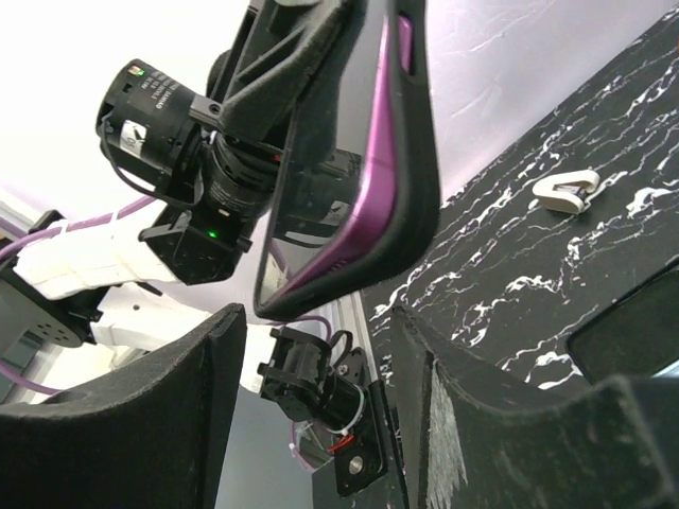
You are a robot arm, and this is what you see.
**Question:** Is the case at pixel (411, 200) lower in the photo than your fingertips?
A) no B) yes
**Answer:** A) no

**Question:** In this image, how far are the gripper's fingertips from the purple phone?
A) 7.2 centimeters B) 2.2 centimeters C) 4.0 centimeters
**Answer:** A) 7.2 centimeters

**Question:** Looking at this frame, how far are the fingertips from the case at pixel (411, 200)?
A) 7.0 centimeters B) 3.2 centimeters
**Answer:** A) 7.0 centimeters

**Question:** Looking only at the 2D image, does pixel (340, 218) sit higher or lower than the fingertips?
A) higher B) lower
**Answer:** A) higher

